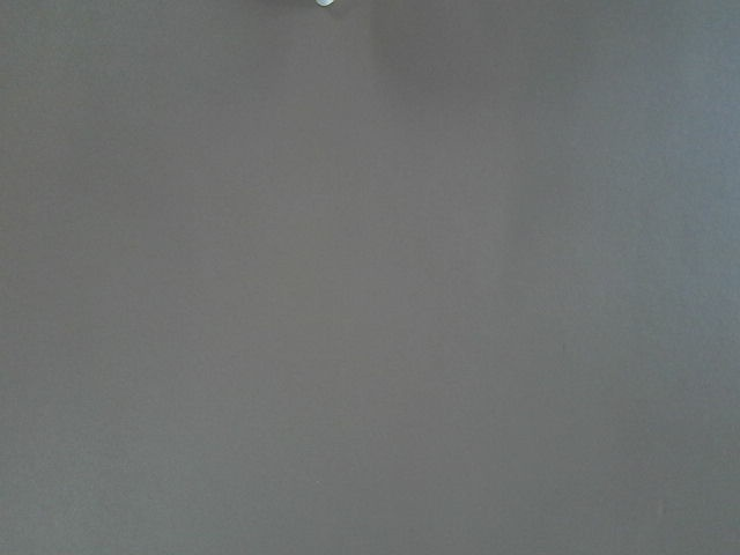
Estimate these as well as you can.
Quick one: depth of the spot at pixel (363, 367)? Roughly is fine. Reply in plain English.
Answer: From where the picture was taken, the spot at pixel (363, 367) is about 31 cm away.
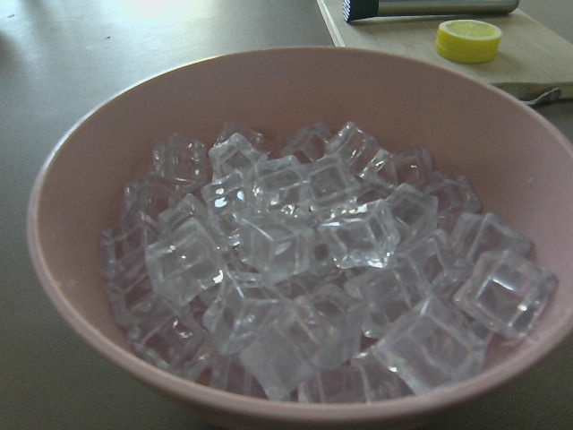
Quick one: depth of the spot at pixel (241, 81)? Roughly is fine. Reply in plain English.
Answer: From where the picture was taken, the spot at pixel (241, 81) is about 23 cm away.
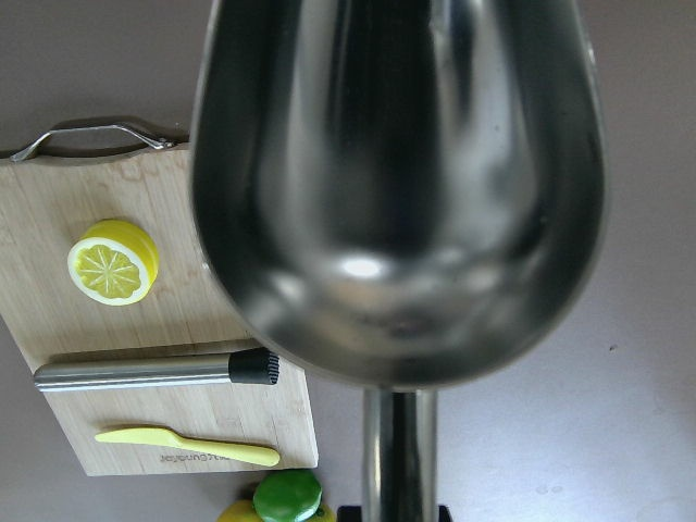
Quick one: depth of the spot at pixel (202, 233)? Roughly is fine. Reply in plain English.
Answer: From where the picture was taken, the spot at pixel (202, 233) is about 11 cm away.
